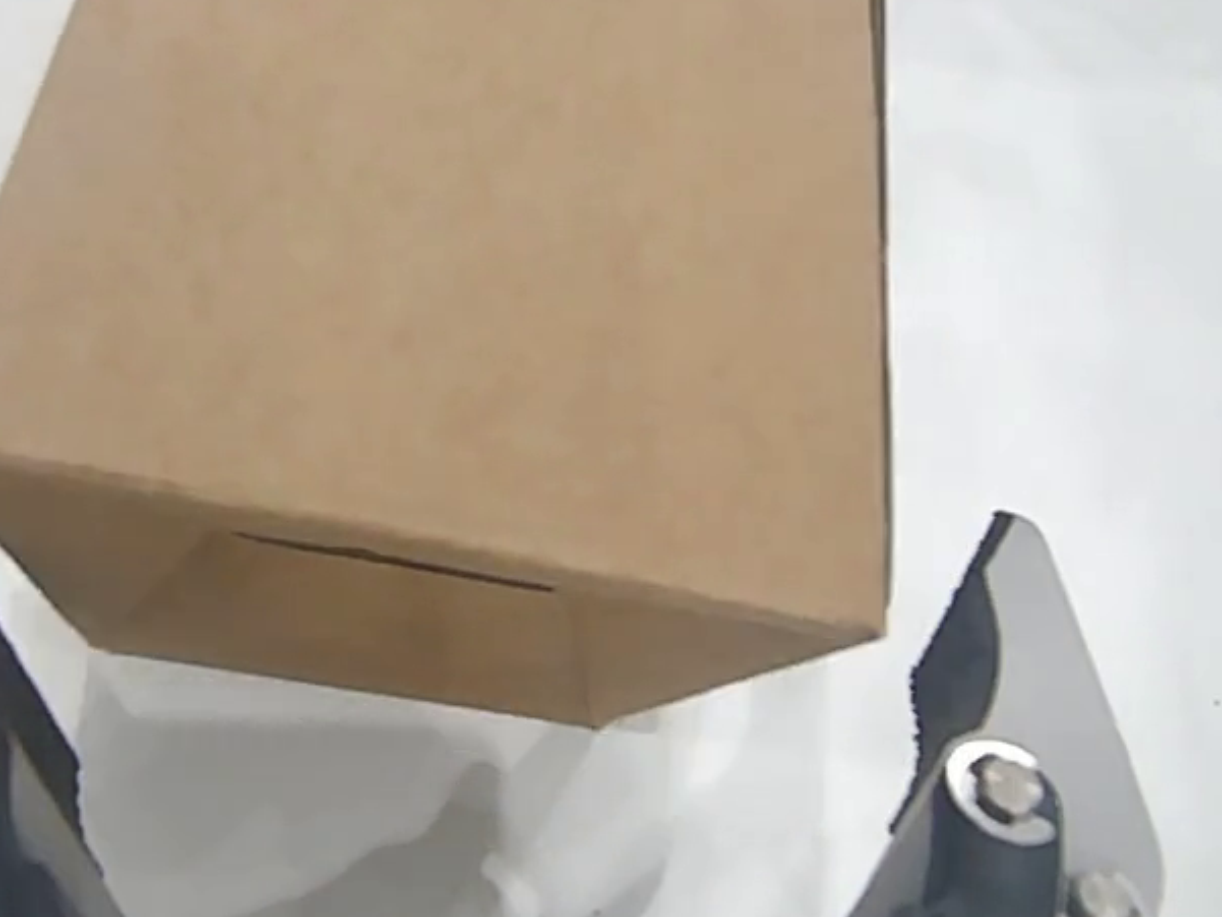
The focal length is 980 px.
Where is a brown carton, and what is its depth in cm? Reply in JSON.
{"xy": [421, 312], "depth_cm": 8.8}
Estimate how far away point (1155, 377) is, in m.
0.215
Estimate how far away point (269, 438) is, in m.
0.078
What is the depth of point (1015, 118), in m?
0.245
